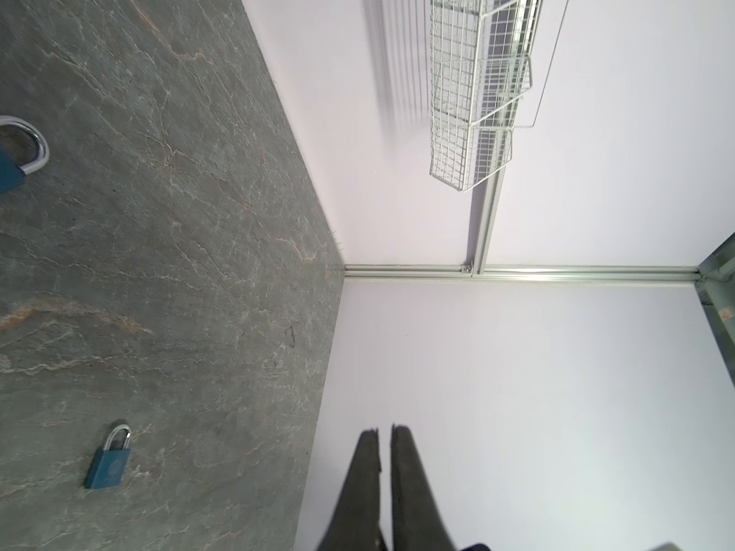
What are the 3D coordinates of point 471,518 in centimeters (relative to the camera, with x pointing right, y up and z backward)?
(21.1, -45.9, -62.2)

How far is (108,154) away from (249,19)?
1.014 ft

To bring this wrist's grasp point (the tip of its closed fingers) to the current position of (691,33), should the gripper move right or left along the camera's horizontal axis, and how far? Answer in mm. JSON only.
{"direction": "right", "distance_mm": 450}

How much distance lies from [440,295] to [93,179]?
778 mm

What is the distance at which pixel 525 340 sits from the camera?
0.788 meters

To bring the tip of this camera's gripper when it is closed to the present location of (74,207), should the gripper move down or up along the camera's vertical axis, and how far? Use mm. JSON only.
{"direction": "up", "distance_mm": 97}

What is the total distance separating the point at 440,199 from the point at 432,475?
572 millimetres

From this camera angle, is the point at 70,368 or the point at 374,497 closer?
the point at 374,497

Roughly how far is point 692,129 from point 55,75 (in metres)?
0.842

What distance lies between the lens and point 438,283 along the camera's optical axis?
911 mm

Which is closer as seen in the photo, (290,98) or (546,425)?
(290,98)

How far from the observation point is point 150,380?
30.2 centimetres

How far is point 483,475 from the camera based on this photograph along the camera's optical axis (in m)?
0.656

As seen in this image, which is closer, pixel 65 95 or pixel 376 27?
pixel 65 95

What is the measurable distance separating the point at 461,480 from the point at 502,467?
9.3cm

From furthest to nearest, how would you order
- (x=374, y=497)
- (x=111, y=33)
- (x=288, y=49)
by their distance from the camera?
(x=288, y=49), (x=111, y=33), (x=374, y=497)

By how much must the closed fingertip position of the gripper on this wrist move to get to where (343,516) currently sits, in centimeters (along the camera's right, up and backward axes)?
(-0.8, 0.4, 3.1)

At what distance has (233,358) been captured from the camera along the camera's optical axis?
421mm

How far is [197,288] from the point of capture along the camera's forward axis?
356mm

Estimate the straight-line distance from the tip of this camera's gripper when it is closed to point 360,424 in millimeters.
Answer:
690

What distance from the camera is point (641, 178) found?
59.8cm

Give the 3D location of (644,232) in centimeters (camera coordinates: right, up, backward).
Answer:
(66.3, 9.6, -71.2)

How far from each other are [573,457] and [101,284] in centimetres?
84.4

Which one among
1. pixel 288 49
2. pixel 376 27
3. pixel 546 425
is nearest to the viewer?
pixel 376 27

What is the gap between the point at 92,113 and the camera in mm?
248

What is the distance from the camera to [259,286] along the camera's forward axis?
0.476 meters

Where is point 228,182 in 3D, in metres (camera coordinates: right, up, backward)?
(-0.177, 0.112, -0.405)
